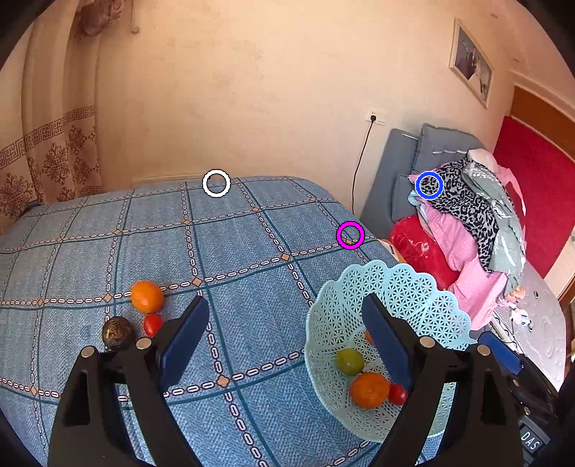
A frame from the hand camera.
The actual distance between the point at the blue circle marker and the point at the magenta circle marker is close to 118.4 centimetres.
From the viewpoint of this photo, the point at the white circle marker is 47.2 centimetres away.
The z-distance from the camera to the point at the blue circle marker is 118.6 centimetres.
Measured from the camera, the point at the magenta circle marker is 39.0 centimetres away.
